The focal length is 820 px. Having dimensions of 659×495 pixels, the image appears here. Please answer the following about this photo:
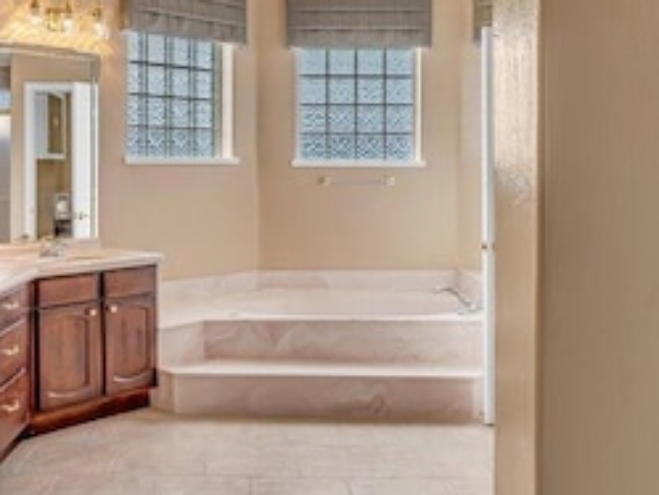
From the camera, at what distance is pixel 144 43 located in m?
5.10

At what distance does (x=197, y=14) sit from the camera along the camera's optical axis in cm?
522

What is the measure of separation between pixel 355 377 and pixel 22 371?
1735mm

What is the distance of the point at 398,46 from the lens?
5.79 meters

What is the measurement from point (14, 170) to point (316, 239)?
229 centimetres

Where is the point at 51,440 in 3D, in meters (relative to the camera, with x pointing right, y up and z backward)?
(-1.38, -0.95, -4.03)

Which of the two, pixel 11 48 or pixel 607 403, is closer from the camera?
pixel 607 403

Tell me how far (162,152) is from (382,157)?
5.37 feet

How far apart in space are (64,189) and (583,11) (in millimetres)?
3577

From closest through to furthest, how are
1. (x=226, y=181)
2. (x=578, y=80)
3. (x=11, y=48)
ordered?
(x=578, y=80) < (x=11, y=48) < (x=226, y=181)

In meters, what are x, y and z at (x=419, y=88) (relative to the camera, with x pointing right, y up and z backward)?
(0.64, 1.16, -5.97)

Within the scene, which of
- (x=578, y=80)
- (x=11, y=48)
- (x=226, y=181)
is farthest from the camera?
(x=226, y=181)

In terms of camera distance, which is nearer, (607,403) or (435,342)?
(607,403)

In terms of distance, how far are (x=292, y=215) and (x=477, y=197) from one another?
131cm

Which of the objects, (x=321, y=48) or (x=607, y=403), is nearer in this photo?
(x=607, y=403)

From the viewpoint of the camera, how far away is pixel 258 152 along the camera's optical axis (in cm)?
585

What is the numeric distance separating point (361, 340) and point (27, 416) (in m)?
1.88

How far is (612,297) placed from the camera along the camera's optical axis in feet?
6.01

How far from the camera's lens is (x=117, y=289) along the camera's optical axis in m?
4.33

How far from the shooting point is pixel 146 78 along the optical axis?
5140 millimetres

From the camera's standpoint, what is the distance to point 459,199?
6.04 m

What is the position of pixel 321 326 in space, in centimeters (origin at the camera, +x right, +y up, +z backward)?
(-6, -45, -482)

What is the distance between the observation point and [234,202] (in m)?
5.74
